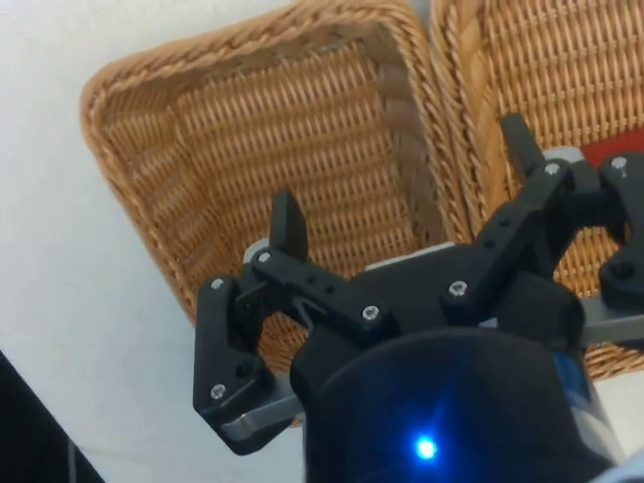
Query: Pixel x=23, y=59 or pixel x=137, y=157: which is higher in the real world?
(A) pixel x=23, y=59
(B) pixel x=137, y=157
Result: (B)
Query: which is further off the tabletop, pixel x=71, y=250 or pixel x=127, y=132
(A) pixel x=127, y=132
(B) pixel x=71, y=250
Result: (A)
